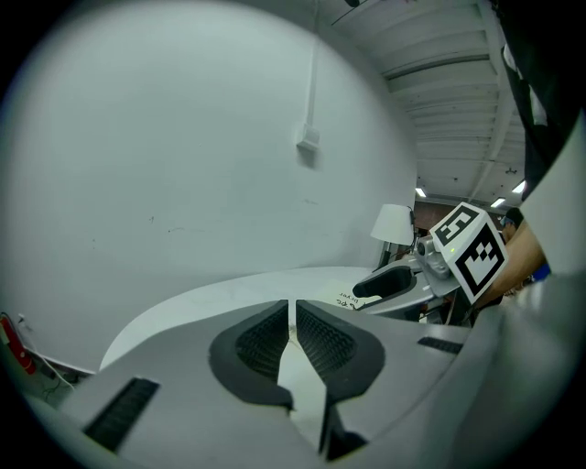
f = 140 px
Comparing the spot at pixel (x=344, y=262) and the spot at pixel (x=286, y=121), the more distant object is the spot at pixel (x=344, y=262).
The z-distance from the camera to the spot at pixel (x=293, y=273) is 58.1 centimetres.
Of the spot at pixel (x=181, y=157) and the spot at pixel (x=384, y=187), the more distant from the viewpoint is the spot at pixel (x=384, y=187).
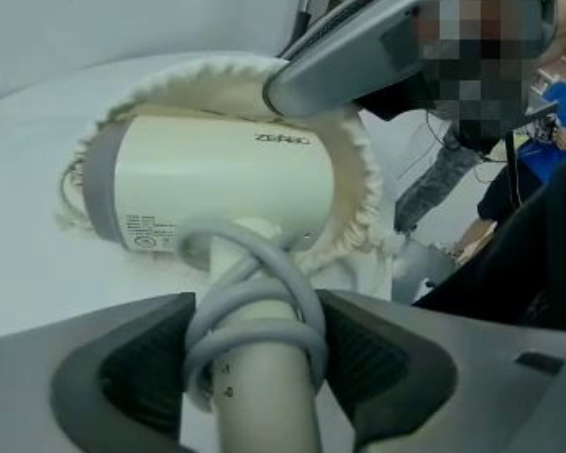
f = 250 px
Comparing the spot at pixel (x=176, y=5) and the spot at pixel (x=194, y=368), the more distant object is the spot at pixel (x=176, y=5).
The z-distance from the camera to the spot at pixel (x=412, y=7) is 6.6 centimetres.
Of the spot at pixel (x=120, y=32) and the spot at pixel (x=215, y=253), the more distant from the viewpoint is the spot at pixel (x=120, y=32).
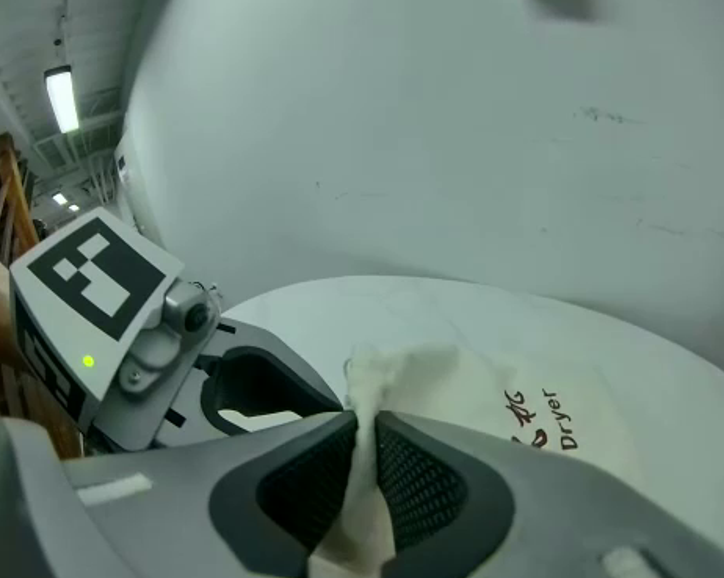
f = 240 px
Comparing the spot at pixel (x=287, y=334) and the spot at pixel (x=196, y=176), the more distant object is the spot at pixel (x=196, y=176).
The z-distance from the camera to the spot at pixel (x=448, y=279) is 47.9 centimetres.
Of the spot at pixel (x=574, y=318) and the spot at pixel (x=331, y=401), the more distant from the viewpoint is the spot at pixel (x=574, y=318).
